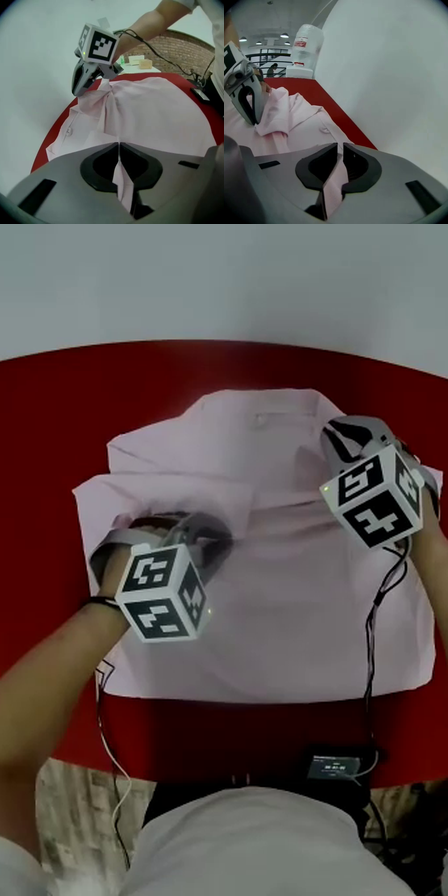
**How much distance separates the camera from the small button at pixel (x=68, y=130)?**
8.5 inches

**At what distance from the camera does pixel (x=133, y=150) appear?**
3.0 inches

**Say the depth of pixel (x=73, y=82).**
7.5 inches

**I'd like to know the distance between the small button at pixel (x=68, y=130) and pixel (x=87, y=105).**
4.5 inches

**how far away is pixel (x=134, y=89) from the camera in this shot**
10.4 inches

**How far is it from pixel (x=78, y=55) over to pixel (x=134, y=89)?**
9.2 inches

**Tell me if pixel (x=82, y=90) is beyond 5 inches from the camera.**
yes

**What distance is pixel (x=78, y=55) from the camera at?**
5.1 inches

